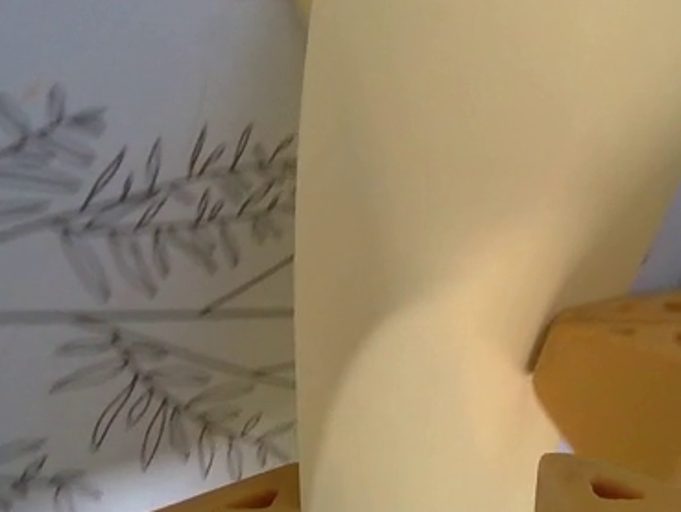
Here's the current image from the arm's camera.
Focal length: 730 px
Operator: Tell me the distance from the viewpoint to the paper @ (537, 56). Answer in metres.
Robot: 0.110 m.
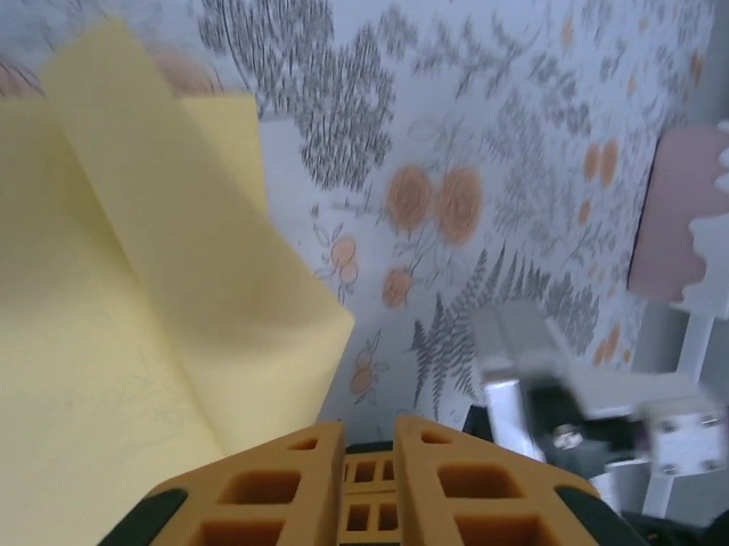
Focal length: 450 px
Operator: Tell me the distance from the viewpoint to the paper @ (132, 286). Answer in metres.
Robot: 0.122 m.
